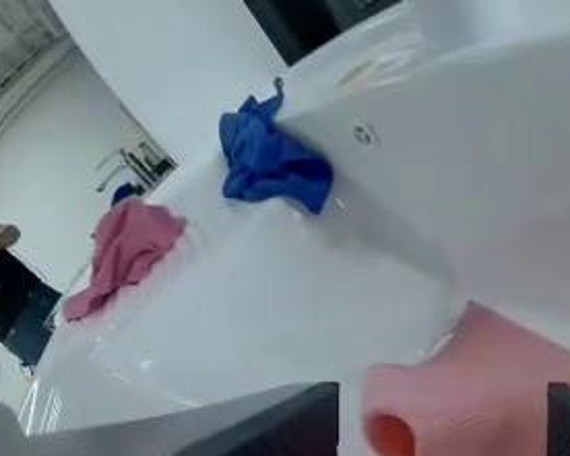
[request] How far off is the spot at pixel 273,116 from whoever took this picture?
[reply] 35.7 cm
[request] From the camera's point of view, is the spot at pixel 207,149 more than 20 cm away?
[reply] yes
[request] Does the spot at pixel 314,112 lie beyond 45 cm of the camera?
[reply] no
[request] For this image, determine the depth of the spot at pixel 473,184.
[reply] 15.5 cm
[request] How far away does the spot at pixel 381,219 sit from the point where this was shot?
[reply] 28.1 cm
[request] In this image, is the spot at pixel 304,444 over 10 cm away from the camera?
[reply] no
